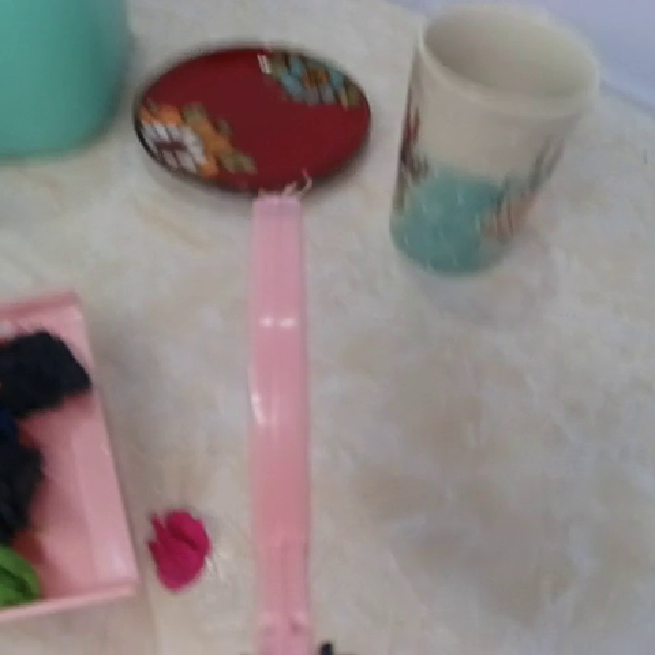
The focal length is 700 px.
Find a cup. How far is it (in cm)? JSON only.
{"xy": [485, 137], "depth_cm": 30.7}
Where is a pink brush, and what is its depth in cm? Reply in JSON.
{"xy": [277, 384], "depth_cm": 10.9}
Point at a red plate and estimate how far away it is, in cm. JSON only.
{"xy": [254, 115], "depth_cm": 47.3}
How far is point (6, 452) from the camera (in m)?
0.262
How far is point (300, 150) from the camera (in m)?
0.453
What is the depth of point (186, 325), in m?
0.381
